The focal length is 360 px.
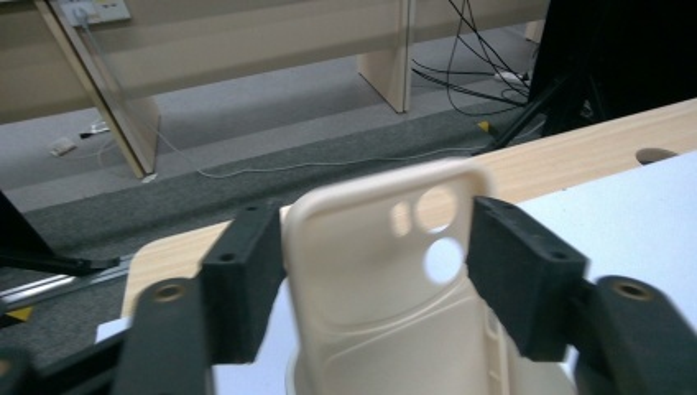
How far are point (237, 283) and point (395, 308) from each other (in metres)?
0.090

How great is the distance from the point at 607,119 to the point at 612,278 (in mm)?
1490

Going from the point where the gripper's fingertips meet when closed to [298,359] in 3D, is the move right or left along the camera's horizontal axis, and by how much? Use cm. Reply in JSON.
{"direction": "left", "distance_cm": 2.9}

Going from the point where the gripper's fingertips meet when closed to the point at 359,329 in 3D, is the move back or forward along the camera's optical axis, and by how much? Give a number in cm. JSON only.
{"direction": "forward", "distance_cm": 3.0}

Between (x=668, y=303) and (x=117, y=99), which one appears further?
(x=117, y=99)

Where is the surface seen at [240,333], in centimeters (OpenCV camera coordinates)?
(-2.3, 2.8, 7.4)

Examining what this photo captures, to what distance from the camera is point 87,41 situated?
1.244 m

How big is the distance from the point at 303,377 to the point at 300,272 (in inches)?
1.89

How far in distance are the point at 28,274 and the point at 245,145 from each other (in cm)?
93.8

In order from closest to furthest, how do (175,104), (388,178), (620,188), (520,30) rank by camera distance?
(388,178) < (620,188) < (175,104) < (520,30)

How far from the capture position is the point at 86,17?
1.187m

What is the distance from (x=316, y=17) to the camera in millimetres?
1432

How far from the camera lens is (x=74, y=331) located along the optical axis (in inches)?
40.36

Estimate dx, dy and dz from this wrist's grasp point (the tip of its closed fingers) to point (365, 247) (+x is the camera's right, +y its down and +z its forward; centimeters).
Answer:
(-0.3, 1.2, 2.6)

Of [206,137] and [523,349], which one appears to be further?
[206,137]

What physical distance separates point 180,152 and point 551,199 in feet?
5.766

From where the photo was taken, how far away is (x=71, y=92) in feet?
4.338

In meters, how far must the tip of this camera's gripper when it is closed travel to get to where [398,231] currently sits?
0.024

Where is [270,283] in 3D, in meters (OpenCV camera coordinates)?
(-0.020, 0.021, 0.089)

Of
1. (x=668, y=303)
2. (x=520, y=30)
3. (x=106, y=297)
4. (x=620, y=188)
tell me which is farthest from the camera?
(x=520, y=30)

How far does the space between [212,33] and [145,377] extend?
1554mm

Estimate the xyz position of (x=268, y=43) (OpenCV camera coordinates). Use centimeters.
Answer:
(-32.6, -63.3, 145.3)

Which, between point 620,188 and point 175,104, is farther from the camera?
point 175,104

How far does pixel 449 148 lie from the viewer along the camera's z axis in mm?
1527

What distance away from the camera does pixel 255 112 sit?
77.63 inches

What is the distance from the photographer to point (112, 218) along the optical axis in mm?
1418

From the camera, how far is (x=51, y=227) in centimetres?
140.1
